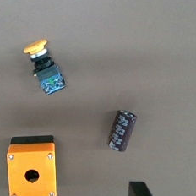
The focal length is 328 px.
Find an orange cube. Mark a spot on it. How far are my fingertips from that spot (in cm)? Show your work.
Where the fingertips would meet: at (35, 189), depth ≈ 16.4 cm
Orange cube: at (30, 168), depth ≈ 49.2 cm
Forward = object depth - fingertip depth = 49.2 - 16.4 = 32.8 cm
Right of the fingertips ≈ -3.0 cm
Down from the fingertips ≈ 8.8 cm
Distance = √(forward² + right² + down²) = √(32.8² + (-3.0)² + 8.8²) = 34.1 cm
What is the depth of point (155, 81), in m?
0.536
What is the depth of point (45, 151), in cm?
48.9
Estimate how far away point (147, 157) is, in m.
0.562
